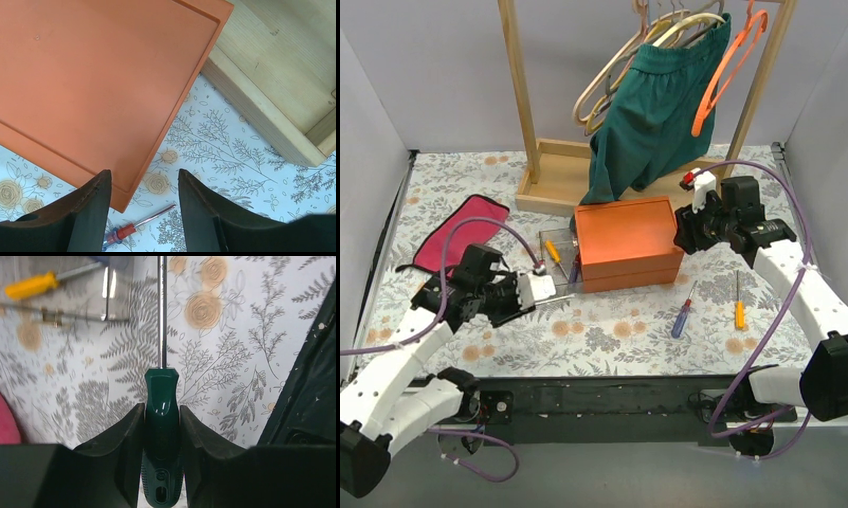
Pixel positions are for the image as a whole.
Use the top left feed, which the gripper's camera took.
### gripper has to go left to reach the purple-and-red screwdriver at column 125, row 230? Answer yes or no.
yes

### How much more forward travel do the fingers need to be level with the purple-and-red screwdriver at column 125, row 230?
approx. 2.6cm

